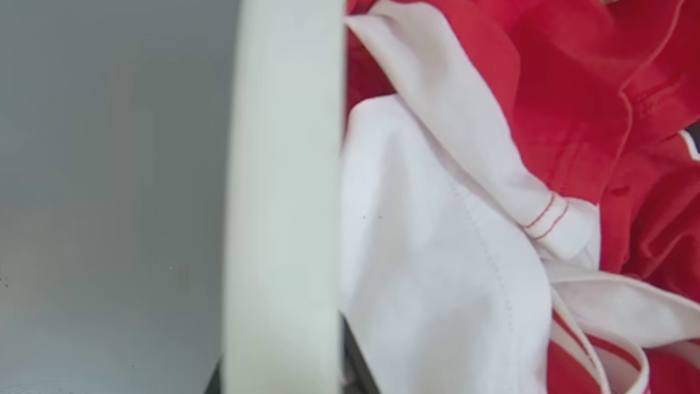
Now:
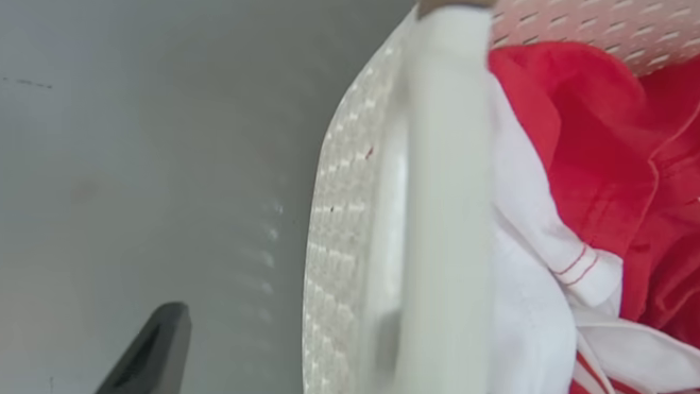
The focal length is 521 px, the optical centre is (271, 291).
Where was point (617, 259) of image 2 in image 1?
[591, 206]
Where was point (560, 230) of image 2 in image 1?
[525, 179]
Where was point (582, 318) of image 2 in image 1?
[556, 273]
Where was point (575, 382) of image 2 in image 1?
[552, 343]
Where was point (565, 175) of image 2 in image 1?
[530, 119]
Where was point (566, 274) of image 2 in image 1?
[535, 227]
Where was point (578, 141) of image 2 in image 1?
[541, 80]
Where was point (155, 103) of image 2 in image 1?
[88, 80]
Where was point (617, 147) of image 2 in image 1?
[584, 81]
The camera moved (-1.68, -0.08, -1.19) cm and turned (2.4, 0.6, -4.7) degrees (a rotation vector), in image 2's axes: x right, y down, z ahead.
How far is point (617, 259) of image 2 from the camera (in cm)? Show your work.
Same point in image 1: (591, 206)
Lens distortion: small
With the camera's turn undone = (591, 206) rotated by (-2.4, -0.6, 4.7) degrees = (587, 255)
Disparity in x = 587 - 617 = -30 px
Pixels from centre = 587 - 271 = 316 px
Depth = (focal length * move right - pixels from centre * move ahead) / disparity = (521 * (-1.68) - 316 * (-1.19)) / (-30) = (-875.28 - (-376.04)) / (-30) = -499.24 / (-30) = 16.6 cm
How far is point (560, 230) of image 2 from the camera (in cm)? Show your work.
Same point in image 1: (525, 179)
Lens distortion: small
With the camera's turn undone = (525, 179) rotated by (-2.4, -0.6, 4.7) degrees = (524, 223)
Disparity in x = 524 - 560 = -36 px
Pixels from centre = 524 - 271 = 253 px
Depth = (focal length * move right - pixels from centre * move ahead) / disparity = (521 * (-1.68) - 253 * (-1.19)) / (-36) = (-875.28 - (-301.07)) / (-36) = -574.21 / (-36) = 16.0 cm
